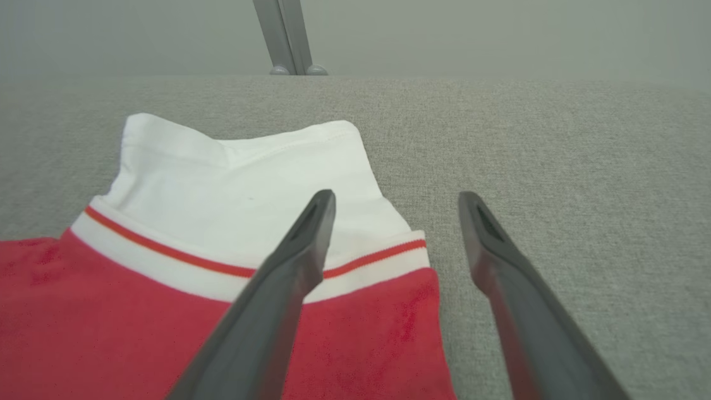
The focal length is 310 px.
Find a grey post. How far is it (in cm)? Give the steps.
Location: (273, 13)
Edges: (257, 17), (301, 6)
Apparent size = sqrt((301 - 257)^2 + (17 - 6)^2) = 45 px
Physical size: about 7.8 cm
Depth = focal length * physical size / apparent size = 310 * 7.8 / 45 = 53.7 cm
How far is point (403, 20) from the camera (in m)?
0.508
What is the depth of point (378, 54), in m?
0.550
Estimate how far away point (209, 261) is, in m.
0.128
